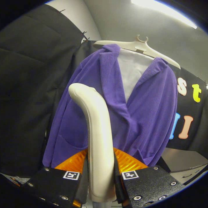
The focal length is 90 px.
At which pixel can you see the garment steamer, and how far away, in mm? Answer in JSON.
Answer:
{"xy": [97, 136], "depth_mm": 111}

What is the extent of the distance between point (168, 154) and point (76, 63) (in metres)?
1.168

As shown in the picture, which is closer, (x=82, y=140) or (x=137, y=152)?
(x=137, y=152)

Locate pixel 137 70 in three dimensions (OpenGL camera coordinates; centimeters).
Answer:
(10.9, 12.6, -27.5)

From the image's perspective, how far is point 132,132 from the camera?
22.4 centimetres

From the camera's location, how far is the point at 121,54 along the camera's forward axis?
11.33 inches

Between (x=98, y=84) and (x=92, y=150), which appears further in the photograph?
(x=98, y=84)

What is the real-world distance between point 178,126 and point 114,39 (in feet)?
10.734

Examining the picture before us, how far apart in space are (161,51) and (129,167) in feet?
11.070

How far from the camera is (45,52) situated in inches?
21.85

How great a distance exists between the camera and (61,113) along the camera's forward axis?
264 mm

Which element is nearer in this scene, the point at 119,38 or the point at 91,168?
the point at 91,168

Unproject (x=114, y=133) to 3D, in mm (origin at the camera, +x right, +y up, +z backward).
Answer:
(27, -87, -236)

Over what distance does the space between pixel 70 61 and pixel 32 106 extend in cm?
65.1

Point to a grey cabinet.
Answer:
[181,161]

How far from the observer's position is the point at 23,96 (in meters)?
0.509

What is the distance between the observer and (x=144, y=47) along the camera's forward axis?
0.298m

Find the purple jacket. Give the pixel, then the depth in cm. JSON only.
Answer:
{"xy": [144, 115], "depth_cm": 23.6}

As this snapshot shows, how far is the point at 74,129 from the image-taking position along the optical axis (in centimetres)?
25.3

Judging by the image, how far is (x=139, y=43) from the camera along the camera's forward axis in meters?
0.307

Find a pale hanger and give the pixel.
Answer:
(141, 46)
